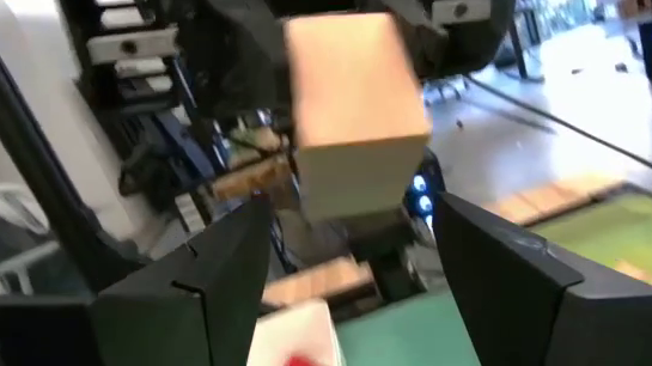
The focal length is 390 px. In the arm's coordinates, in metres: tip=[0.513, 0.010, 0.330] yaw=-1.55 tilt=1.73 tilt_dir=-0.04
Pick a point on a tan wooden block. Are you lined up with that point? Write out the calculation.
Tan wooden block: at (352, 103)
Where the gripper would land if lowered vertically: (362, 213)
Error right in the image ≈ 0.007 m, after correcting for the viewing angle (in raw pixels, the point is left of the landing spot)
Error up in the image ≈ -0.008 m, after correcting for the viewing angle (in raw pixels, the point is above the landing spot)
Image right, in the arm's axes = (cos(yaw), sin(yaw)) = (cos(-1.55), sin(-1.55)) = (0.021, -1.000)
Image up, in the arm's axes = (-sin(yaw), cos(yaw)) = (1.000, 0.021)
Move = error right · image right + error up · image up = 0.007 · (0.021, -1.000) + (-0.008) · (1.000, 0.021) = (-0.008, -0.007) m
Target = tip + move = (0.513, 0.010) + (-0.008, -0.007) = (0.505, 0.003) m
Distance to move = √((-0.008)² + (-0.007)²) = 0.011 m
Lined up (within 0.02 m)? 0.011 < 0.02, so yes
